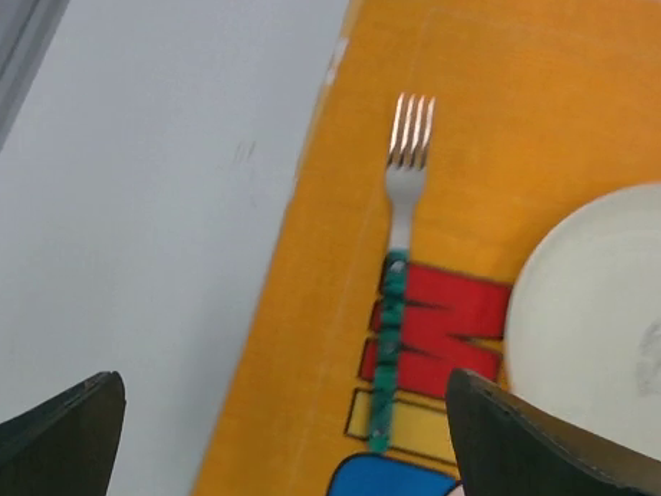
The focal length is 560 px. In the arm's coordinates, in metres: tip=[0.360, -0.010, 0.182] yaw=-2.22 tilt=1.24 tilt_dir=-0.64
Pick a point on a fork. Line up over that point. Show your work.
Fork: at (394, 278)
Spot straight below the gripper: (296, 459)
Offset right in the image: about 0.057 m
Offset up in the image: about 0.099 m
Image right, in the arm's axes = (cos(yaw), sin(yaw)) = (cos(-2.22), sin(-2.22)) = (-0.605, -0.797)
Image up, in the arm's axes = (-sin(yaw), cos(yaw)) = (0.797, -0.605)
Move = offset right * image right + offset up * image up = 0.057 * (-0.605, -0.797) + 0.099 * (0.797, -0.605) = (0.044, -0.105) m
New position = tip + move = (0.360, -0.010) + (0.044, -0.105) = (0.404, -0.115) m
Length of the move = sqrt(0.044^2 + (-0.105)^2) = 0.114 m
Lined up already (within 0.02 m)? 0.114 >= 0.02, so no
